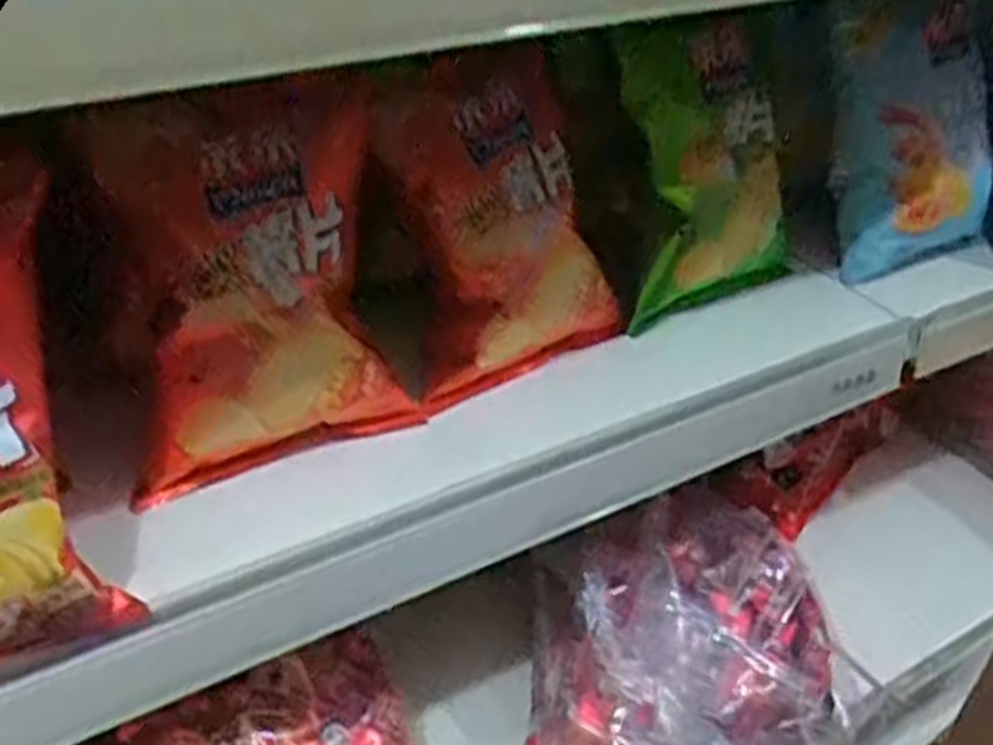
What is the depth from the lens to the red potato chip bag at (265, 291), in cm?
53.7
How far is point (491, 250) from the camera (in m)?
0.605
